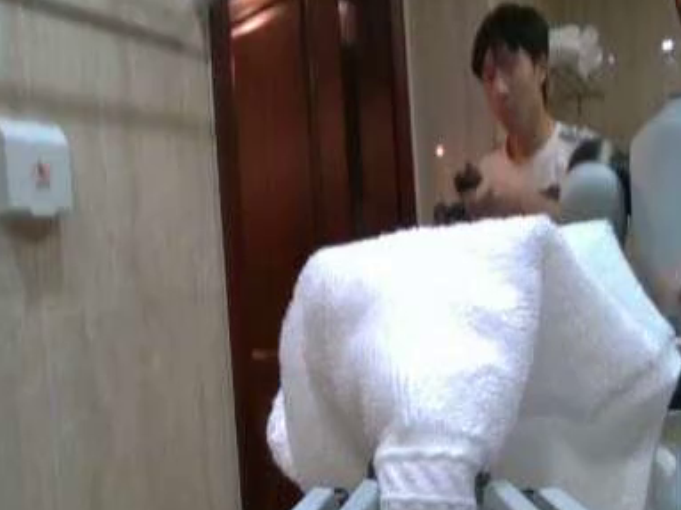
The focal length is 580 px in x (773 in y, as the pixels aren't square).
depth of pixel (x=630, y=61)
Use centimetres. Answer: 251.1cm
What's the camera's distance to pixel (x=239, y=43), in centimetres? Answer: 222.4cm
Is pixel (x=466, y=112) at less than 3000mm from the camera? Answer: yes
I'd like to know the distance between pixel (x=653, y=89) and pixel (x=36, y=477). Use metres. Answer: 2.573m
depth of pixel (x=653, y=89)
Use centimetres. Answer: 248.5cm
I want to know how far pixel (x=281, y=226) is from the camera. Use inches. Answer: 83.7in
